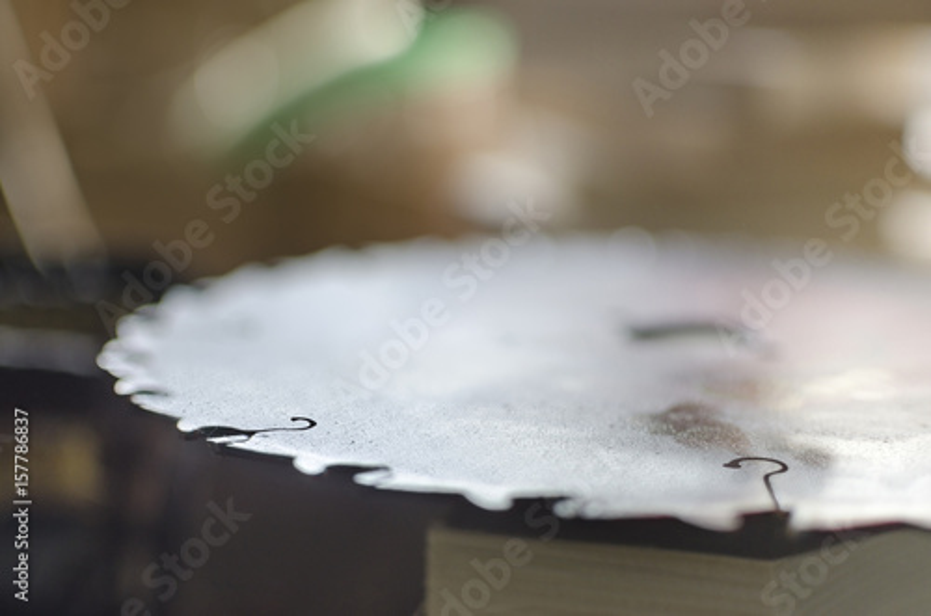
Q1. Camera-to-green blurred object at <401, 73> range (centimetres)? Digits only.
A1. 108.5

